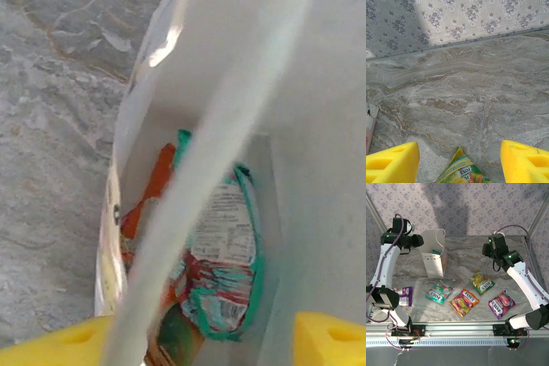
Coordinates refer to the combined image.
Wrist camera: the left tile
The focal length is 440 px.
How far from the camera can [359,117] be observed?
263mm

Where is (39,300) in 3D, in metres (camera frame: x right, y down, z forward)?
(-0.113, 0.092, 0.353)

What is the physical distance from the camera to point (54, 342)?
78 mm

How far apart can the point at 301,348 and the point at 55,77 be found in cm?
34.9

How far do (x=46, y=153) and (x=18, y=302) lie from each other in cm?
12.0

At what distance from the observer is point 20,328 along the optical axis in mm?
346

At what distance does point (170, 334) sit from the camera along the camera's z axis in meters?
0.318

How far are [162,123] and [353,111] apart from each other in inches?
6.31

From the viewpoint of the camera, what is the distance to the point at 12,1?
1.258 feet

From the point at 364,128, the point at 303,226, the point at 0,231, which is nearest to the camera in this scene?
the point at 364,128

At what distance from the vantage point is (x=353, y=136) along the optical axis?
10.66 inches

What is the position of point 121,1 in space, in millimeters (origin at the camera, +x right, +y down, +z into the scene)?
(-58, -170, 412)

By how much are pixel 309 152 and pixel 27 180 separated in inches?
8.82

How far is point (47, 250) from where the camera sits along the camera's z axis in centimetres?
36.0

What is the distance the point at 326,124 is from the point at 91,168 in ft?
0.643

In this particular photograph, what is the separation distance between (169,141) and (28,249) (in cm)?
14.3

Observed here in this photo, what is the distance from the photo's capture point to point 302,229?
0.331 meters

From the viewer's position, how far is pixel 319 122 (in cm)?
30.4

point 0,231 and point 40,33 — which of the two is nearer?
point 0,231

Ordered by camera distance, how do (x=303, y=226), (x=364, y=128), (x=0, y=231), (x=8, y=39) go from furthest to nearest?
(x=8, y=39), (x=0, y=231), (x=303, y=226), (x=364, y=128)

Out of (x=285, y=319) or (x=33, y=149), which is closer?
(x=285, y=319)

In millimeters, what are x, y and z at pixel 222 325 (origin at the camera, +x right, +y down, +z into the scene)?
(27, 95, 299)
